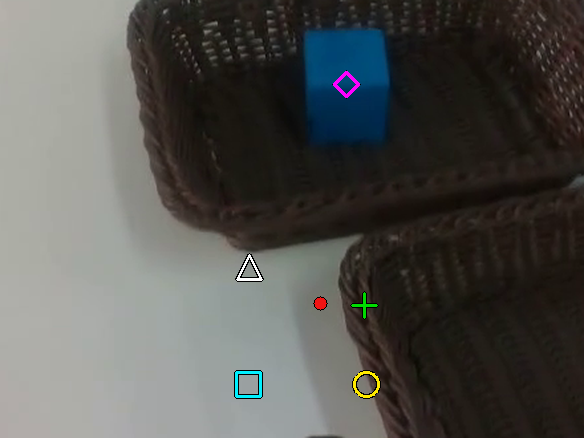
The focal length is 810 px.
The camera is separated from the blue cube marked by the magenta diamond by 0.483 m.
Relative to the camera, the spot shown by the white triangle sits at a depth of 0.492 m.
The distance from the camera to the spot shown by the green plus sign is 0.405 m.
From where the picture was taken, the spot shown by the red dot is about 0.478 m away.
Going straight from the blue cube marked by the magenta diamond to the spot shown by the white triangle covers 0.123 m.
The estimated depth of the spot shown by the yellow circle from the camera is 0.447 m.
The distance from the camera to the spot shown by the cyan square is 0.447 m.
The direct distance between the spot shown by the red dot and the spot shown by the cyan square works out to 0.066 m.
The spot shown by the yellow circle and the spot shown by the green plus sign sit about 0.065 m from each other.
